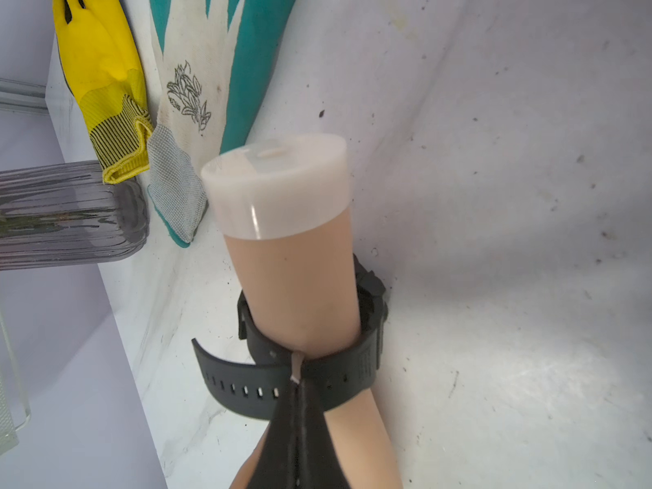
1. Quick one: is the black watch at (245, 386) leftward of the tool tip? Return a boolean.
True
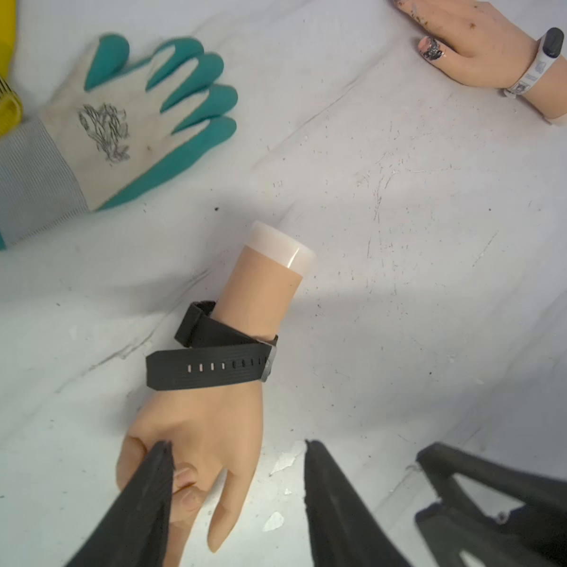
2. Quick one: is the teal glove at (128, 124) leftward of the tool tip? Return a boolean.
True
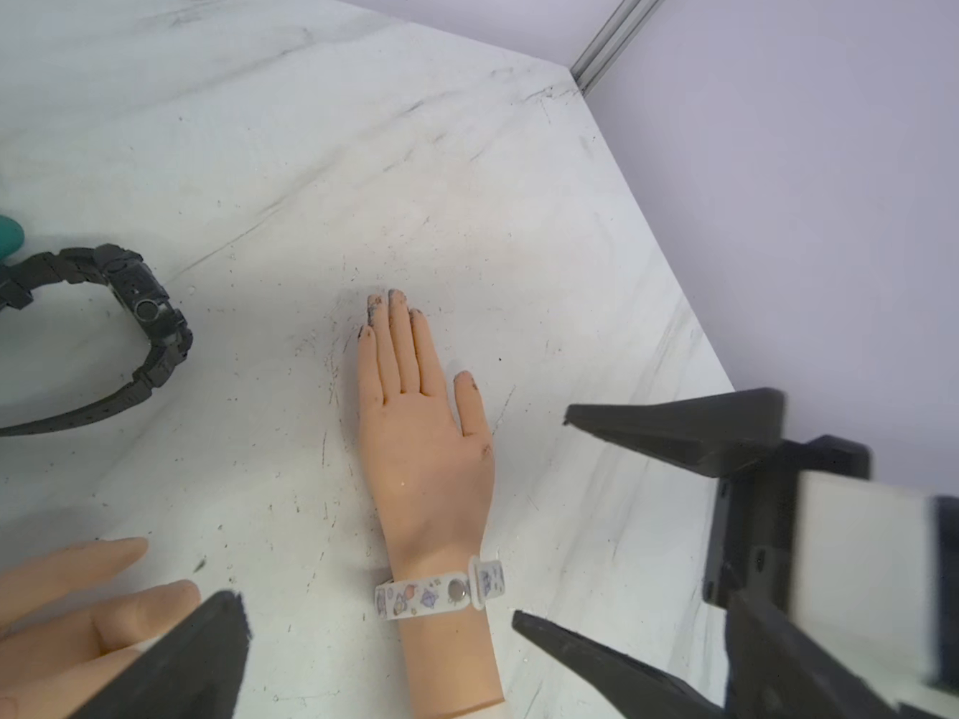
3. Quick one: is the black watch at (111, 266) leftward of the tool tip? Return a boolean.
True
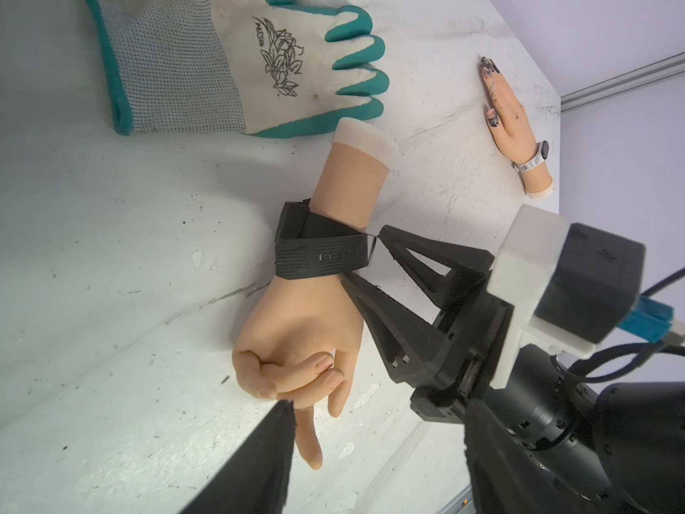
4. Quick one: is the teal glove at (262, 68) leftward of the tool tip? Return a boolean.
True
